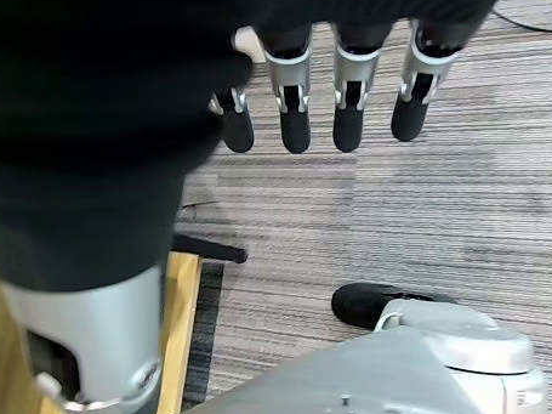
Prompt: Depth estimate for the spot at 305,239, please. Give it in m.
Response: 0.636m

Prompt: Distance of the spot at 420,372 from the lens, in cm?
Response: 11.4cm

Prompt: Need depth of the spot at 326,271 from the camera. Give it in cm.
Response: 61.1cm

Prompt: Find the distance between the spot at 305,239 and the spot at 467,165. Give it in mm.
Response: 270mm

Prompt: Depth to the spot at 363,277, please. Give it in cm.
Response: 59.1cm

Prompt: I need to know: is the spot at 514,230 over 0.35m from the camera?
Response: Yep

